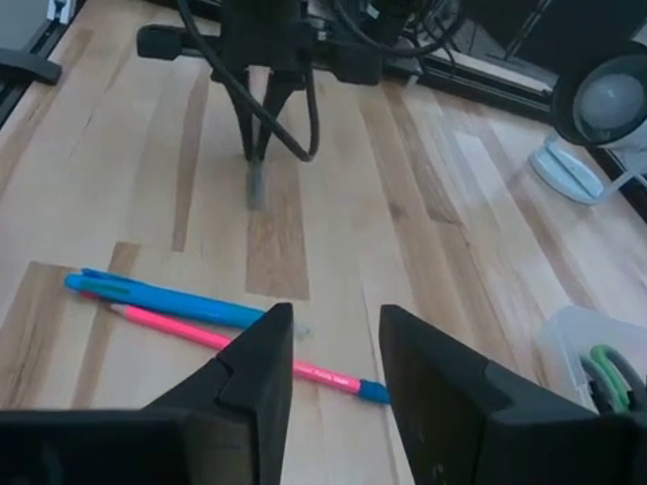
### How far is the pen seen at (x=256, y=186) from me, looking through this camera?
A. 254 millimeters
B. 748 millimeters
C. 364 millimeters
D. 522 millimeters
C.

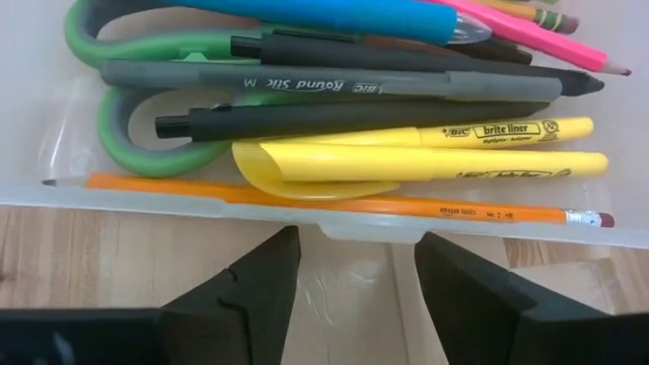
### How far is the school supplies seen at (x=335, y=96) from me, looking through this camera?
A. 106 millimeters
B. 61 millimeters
A.

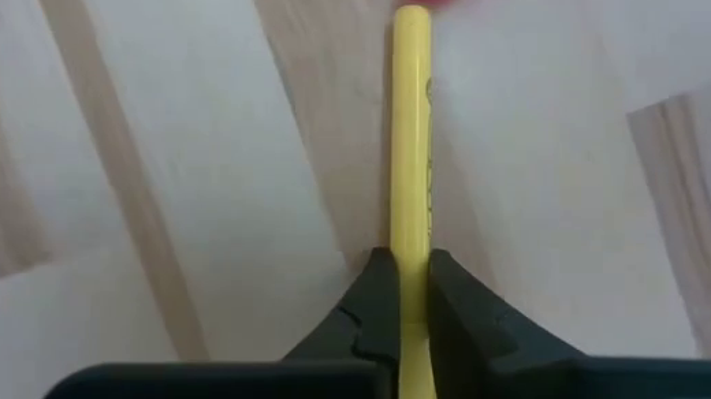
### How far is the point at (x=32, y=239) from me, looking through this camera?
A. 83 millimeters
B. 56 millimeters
A.

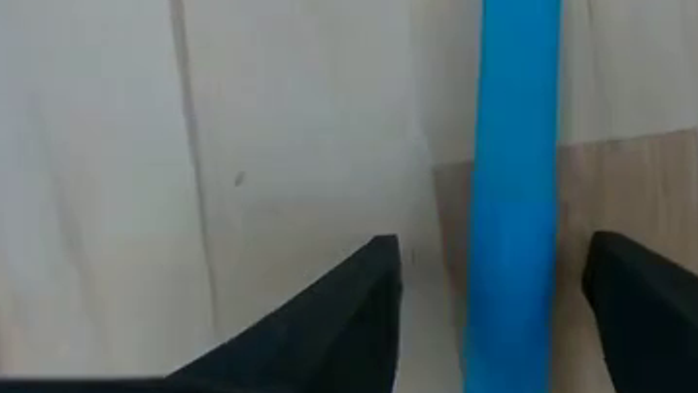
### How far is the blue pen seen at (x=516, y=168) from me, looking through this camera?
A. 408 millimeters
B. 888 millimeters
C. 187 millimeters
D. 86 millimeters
D.

